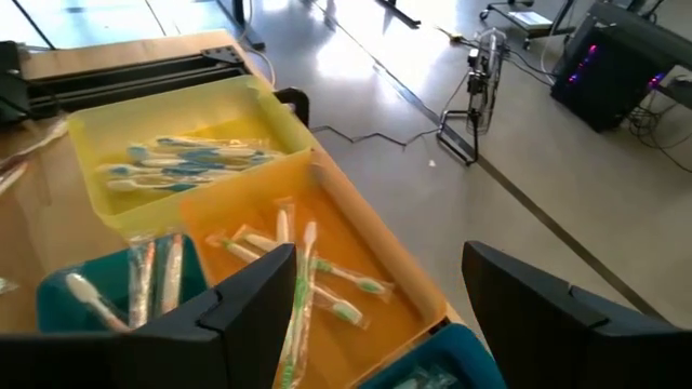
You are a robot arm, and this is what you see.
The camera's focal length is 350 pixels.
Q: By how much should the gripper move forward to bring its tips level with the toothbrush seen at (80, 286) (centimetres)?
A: 15.7 centimetres
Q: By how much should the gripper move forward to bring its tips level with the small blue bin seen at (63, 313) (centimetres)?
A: 14.3 centimetres
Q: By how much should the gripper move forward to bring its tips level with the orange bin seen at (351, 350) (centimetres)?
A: 18.3 centimetres
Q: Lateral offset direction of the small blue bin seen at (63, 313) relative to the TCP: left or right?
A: left
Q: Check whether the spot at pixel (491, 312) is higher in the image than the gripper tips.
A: no
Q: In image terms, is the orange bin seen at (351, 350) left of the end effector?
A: yes
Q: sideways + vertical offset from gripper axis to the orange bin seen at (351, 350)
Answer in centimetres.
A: left by 1.2 centimetres / down by 22.1 centimetres
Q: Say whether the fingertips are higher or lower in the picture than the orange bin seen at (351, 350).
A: higher
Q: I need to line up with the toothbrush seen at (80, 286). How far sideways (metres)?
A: left by 0.248 metres
